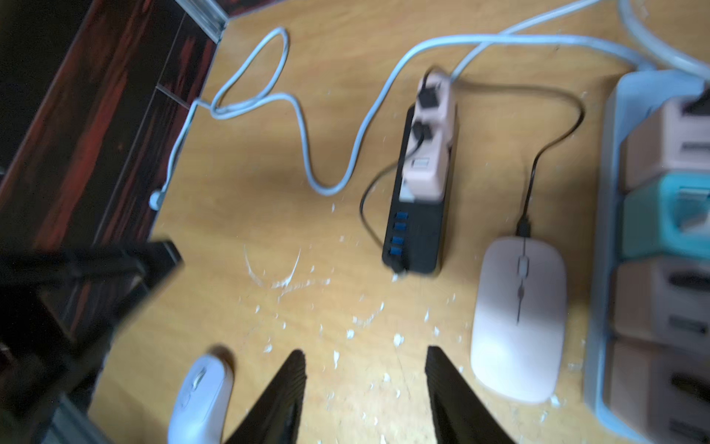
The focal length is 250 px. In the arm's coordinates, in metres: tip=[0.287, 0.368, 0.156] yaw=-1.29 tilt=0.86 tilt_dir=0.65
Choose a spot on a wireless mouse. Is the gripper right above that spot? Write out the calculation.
Wireless mouse: at (521, 302)
Spot straight below the gripper: (424, 331)
Error right in the picture ~ 0.075 m
Error up in the picture ~ 0.023 m
Picture right, in the arm's axes = (cos(yaw), sin(yaw)) = (cos(-1.29), sin(-1.29)) = (0.277, -0.961)
Picture up, in the arm's axes = (-sin(yaw), cos(yaw)) = (0.961, 0.277)
Move = error right * picture right + error up * picture up = 0.075 * (0.277, -0.961) + 0.023 * (0.961, 0.277) = (0.043, -0.066) m
New position = tip + move = (0.287, 0.368) + (0.043, -0.066) = (0.330, 0.302) m
Distance to move = sqrt(0.043**2 + (-0.066)**2) = 0.079 m
Lined up (within 0.02 m)? 0.079 >= 0.02, so no
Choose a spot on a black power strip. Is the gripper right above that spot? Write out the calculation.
Black power strip: at (412, 248)
Spot straight below the gripper: (424, 331)
Error right in the picture ~ 0.000 m
Error up in the picture ~ 0.065 m
Picture right, in the arm's axes = (cos(yaw), sin(yaw)) = (cos(-1.29), sin(-1.29)) = (0.277, -0.961)
Picture up, in the arm's axes = (-sin(yaw), cos(yaw)) = (0.961, 0.277)
Move = error right * picture right + error up * picture up = 0.000 * (0.277, -0.961) + 0.065 * (0.961, 0.277) = (0.062, 0.018) m
New position = tip + move = (0.287, 0.368) + (0.062, 0.018) = (0.349, 0.386) m
Distance to move = sqrt(0.062**2 + 0.018**2) = 0.065 m
Lined up (within 0.02 m)? 0.065 >= 0.02, so no
